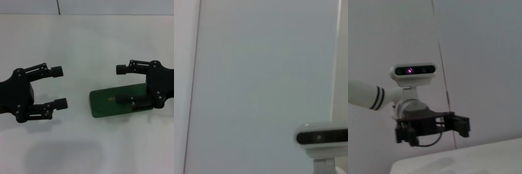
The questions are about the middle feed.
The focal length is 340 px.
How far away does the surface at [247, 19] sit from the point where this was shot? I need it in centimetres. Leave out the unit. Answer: 92.8
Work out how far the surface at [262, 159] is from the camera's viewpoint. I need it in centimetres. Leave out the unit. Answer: 88.4
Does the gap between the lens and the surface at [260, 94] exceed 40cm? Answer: yes
